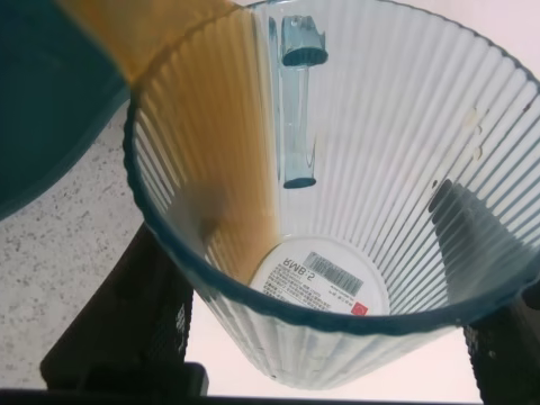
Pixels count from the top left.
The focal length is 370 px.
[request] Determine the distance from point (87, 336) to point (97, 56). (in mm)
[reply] 102 mm.
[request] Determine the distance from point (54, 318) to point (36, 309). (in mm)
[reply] 23 mm.
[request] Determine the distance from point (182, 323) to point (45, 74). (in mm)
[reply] 95 mm.
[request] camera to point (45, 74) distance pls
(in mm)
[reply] 124 mm.
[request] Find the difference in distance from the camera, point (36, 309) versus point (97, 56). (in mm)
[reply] 122 mm.
